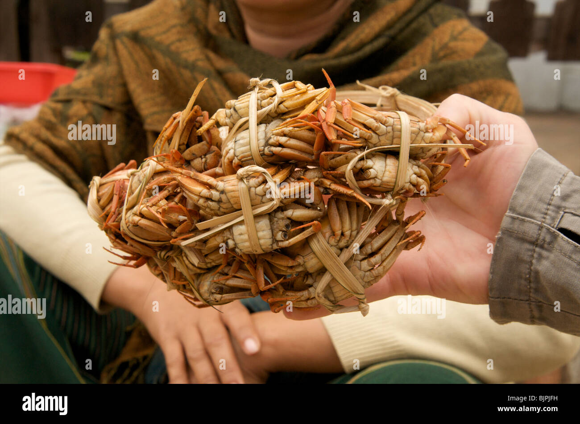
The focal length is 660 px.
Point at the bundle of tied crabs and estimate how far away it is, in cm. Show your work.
Position in the image: (276, 195)
Edge pixels: (102, 226), (467, 160)
Size in pixels = √((467 − 102)² + (226 − 160)²) = 371 px
Real size ≈ 21.5 cm
Distance = focal length × real size / size in pixels = 660 × 21.5 / 371 = 38.2 cm
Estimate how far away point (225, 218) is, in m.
0.370
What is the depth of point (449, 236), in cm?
47.1
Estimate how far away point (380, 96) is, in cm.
47.7
